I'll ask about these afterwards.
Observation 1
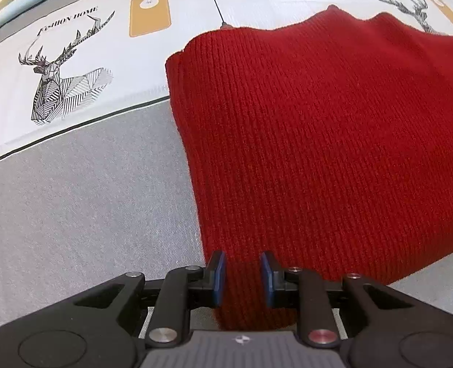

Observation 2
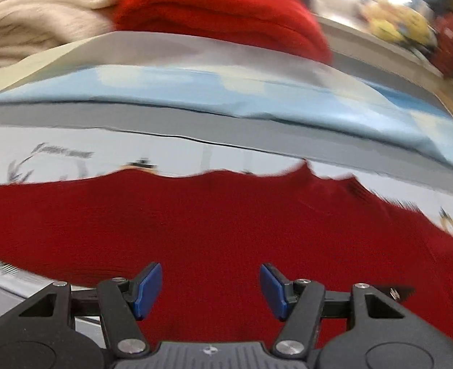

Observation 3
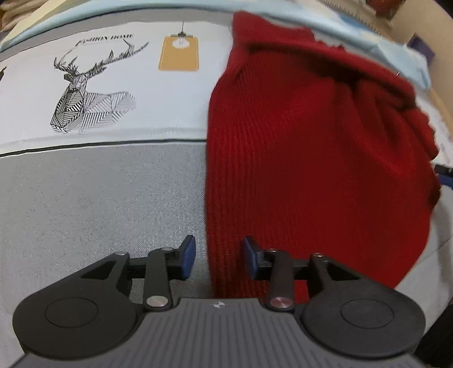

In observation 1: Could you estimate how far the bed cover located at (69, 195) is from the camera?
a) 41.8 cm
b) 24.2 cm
b) 24.2 cm
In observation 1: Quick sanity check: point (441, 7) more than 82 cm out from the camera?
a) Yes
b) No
b) No
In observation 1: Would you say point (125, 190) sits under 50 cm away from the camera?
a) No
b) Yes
b) Yes
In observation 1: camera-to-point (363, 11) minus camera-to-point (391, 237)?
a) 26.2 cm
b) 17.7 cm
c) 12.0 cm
b) 17.7 cm
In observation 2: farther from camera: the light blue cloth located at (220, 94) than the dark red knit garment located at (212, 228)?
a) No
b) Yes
b) Yes
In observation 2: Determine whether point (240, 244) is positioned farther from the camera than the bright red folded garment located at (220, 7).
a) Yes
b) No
b) No
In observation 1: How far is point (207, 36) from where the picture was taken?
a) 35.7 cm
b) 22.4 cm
b) 22.4 cm
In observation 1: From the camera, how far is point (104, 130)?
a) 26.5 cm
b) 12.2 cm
a) 26.5 cm
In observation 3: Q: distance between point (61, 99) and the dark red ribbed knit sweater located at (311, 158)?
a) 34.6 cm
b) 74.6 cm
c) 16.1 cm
a) 34.6 cm
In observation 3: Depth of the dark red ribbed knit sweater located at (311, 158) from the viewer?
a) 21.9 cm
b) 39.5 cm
a) 21.9 cm
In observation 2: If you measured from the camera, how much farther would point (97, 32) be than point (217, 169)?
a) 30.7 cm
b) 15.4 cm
b) 15.4 cm
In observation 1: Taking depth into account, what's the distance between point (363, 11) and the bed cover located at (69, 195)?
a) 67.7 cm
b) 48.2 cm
b) 48.2 cm
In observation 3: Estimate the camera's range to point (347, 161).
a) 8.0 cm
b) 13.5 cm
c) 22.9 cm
c) 22.9 cm
